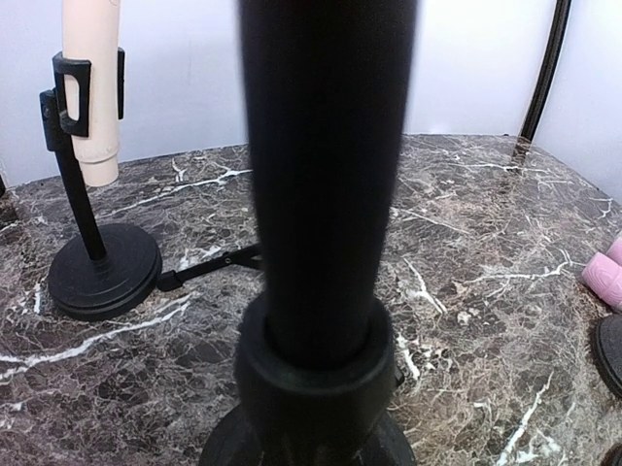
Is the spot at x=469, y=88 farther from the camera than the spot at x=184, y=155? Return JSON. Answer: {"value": true}
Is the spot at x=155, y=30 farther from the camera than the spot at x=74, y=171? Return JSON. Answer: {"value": true}
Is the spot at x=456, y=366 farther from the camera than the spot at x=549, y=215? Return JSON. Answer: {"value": false}
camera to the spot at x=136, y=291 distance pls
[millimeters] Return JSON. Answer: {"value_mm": 241}
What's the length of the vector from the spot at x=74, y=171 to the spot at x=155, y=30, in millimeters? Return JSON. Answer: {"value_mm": 290}
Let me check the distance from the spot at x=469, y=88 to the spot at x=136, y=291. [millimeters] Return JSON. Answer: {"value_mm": 714}
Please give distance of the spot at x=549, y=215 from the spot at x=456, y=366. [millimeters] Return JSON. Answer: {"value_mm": 346}
